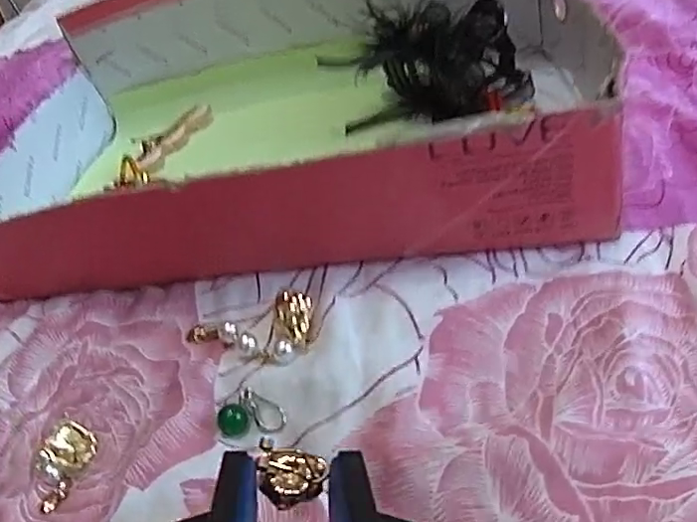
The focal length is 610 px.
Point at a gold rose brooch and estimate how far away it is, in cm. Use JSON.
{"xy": [291, 476], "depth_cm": 12.3}
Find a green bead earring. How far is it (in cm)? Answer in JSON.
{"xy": [246, 417], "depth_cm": 18.3}
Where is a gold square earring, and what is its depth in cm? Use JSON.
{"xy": [63, 457], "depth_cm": 19.4}
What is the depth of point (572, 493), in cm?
13.0
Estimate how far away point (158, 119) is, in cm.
34.8
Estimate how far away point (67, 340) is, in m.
0.234
